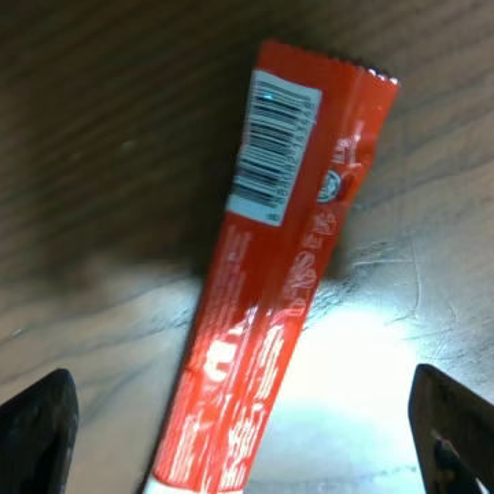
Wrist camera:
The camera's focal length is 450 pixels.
Prompt: For this frame, decide whether the end effector is aligned with the red packet at (320, 98) to within 31 mm.
A. Yes
B. No
Response: B. No

